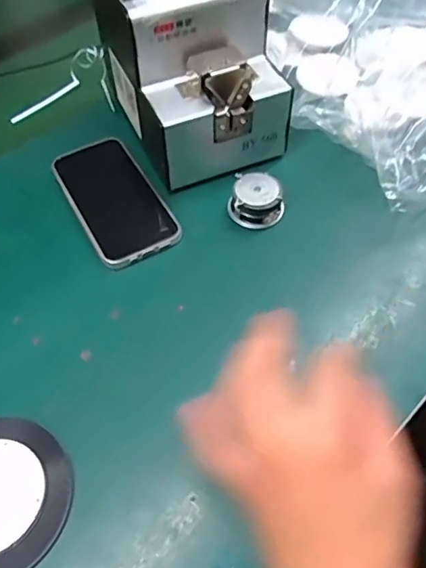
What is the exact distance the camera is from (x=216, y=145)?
46.5cm

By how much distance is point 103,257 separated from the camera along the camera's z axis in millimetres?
438

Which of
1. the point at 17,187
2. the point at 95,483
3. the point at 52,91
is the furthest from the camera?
the point at 52,91

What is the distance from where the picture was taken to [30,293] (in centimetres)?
43.2

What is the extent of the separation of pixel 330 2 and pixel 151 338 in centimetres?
42.0

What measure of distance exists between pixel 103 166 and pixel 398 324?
302 millimetres

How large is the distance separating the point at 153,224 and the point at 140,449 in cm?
19.1

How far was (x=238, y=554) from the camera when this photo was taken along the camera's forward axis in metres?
0.320

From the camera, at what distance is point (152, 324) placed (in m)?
0.408

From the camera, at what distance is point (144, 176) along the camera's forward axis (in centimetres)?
49.0

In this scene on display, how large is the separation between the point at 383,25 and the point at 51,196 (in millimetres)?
380

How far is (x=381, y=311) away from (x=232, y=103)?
0.215m

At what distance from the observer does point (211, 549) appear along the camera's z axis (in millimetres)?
322

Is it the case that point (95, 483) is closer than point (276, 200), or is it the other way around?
point (95, 483)

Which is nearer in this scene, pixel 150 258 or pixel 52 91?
pixel 150 258

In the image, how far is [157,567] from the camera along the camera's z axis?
1.043 ft

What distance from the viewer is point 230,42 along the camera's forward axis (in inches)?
17.82

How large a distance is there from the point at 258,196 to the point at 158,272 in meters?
0.109

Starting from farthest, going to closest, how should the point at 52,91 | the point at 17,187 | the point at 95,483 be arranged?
1. the point at 52,91
2. the point at 17,187
3. the point at 95,483

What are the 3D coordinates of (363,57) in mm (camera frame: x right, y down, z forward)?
(163, -246, 557)

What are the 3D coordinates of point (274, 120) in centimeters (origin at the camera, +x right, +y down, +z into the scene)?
(5.6, -14.9, 46.8)

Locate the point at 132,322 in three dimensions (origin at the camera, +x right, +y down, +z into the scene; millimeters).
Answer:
(-63, 30, 408)

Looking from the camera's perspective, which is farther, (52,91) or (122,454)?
(52,91)
